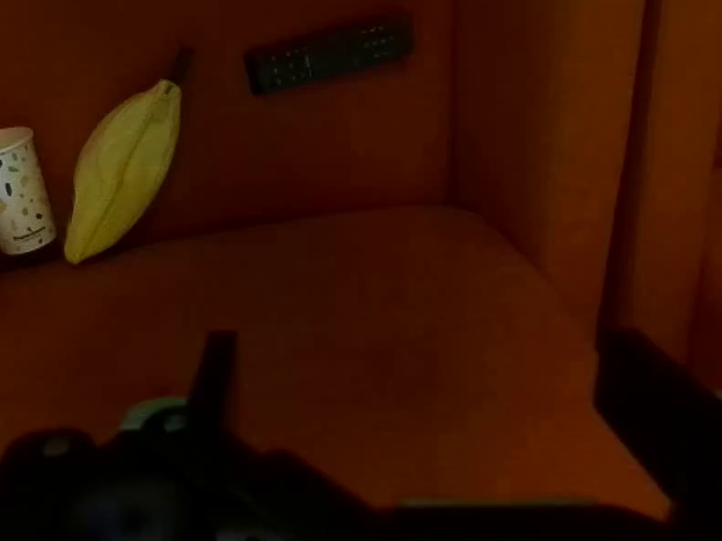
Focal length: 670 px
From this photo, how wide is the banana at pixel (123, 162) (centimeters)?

around 8.6 centimeters

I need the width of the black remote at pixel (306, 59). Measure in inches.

around 1.8 inches

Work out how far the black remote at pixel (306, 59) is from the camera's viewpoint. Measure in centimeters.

around 71.6 centimeters

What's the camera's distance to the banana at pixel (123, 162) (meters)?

around 0.687 meters

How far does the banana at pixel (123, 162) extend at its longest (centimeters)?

around 21.2 centimeters

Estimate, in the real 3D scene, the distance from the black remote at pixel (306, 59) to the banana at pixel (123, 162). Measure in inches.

around 8.7 inches

